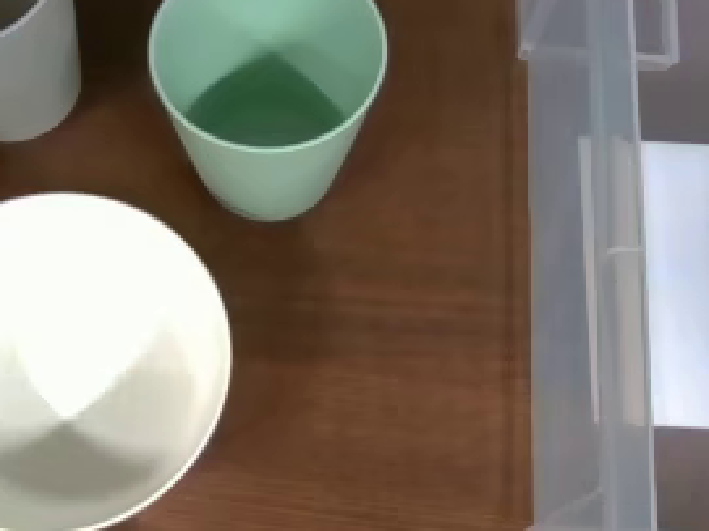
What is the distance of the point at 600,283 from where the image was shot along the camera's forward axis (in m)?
0.22

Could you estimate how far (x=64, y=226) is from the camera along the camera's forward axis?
1.005ft

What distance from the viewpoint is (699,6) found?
1.342 feet

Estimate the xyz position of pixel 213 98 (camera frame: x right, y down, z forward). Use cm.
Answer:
(-5.8, -6.7, 35.1)

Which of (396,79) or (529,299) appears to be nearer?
(529,299)

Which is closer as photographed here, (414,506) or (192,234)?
(414,506)

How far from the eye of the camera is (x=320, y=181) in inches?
12.80

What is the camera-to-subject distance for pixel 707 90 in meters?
0.39

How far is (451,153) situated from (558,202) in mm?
66

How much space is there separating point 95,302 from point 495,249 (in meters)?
0.17

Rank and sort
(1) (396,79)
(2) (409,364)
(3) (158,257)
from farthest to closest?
(1) (396,79)
(2) (409,364)
(3) (158,257)

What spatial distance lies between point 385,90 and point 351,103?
0.05 m

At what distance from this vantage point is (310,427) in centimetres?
32.8

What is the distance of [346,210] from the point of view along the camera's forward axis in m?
0.36

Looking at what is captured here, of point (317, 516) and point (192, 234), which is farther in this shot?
point (192, 234)

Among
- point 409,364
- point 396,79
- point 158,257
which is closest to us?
point 158,257

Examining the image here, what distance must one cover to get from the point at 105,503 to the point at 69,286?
85 mm

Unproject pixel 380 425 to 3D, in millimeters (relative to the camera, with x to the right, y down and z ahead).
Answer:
(10, 63, 331)

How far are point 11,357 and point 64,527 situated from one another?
0.258 feet

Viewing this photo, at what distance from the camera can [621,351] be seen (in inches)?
8.32

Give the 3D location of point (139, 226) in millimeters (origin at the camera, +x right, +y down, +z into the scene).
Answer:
(-77, -14, 302)

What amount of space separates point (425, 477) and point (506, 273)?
0.09 m

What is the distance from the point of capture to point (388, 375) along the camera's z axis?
0.34 metres
